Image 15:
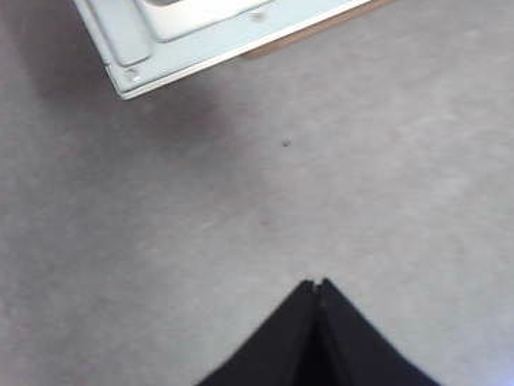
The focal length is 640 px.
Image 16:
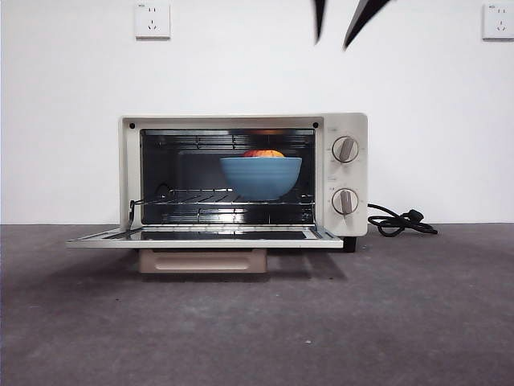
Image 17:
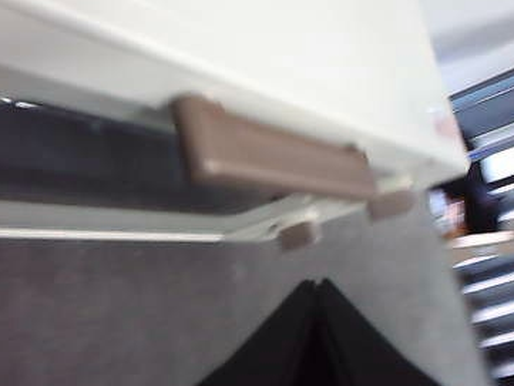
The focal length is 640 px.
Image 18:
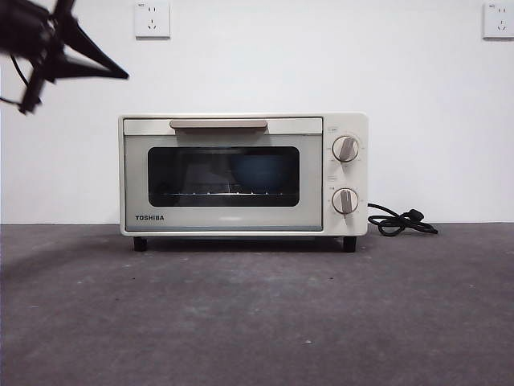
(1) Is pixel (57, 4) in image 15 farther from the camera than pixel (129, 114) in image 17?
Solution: yes
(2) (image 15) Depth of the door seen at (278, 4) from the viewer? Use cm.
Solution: 35.5 cm
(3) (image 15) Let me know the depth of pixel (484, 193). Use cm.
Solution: 38.2 cm
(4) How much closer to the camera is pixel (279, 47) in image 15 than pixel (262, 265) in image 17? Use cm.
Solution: 17.4 cm
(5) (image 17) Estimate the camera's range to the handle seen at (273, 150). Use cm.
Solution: 24.3 cm
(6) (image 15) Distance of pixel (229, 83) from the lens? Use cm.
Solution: 39.1 cm
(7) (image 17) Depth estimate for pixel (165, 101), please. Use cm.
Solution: 21.2 cm
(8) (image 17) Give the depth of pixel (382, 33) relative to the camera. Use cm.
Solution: 37.2 cm
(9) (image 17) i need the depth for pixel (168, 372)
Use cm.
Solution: 43.8 cm
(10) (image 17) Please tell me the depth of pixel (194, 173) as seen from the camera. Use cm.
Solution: 20.4 cm
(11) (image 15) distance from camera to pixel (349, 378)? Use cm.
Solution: 9.0 cm
